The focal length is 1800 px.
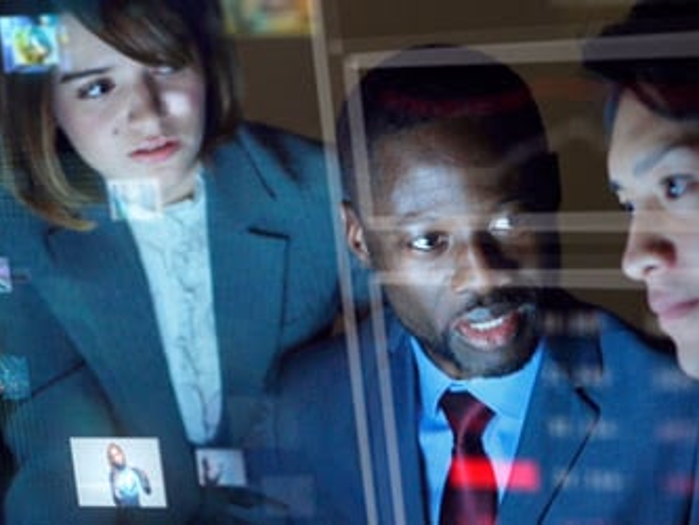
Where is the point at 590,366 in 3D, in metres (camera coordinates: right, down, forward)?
(0.14, 0.06, 1.05)

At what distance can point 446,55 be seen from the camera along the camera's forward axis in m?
1.03

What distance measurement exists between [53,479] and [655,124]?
1.54 ft

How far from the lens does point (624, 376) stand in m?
1.04

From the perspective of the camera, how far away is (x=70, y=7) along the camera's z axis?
1.11 m

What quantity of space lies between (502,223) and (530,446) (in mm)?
137

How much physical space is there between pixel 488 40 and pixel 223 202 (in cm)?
20

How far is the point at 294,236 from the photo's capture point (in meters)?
1.11

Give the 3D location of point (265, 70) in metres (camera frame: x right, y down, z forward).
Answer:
(-0.05, -0.12, 1.08)

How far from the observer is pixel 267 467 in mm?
1147

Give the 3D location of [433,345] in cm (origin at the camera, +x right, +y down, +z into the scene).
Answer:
(5, 5, 109)

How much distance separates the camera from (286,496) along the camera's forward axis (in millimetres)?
1146

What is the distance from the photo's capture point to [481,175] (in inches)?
41.3

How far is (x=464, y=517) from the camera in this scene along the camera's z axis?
1.11m

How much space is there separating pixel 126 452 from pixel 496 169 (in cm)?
32

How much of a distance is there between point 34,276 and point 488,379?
1.00 ft

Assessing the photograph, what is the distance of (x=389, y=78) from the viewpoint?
1.05 metres

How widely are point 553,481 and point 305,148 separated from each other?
0.82 ft
